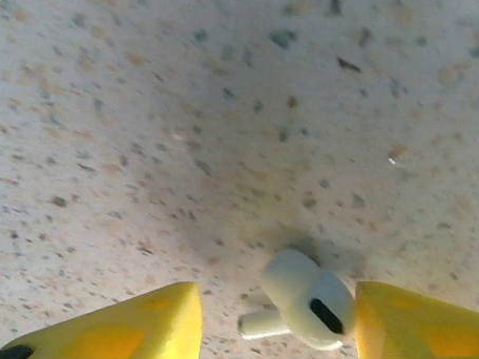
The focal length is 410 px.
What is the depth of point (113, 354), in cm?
7.2
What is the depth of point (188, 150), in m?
0.086
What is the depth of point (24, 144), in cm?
9.5
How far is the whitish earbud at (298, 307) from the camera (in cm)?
9.1
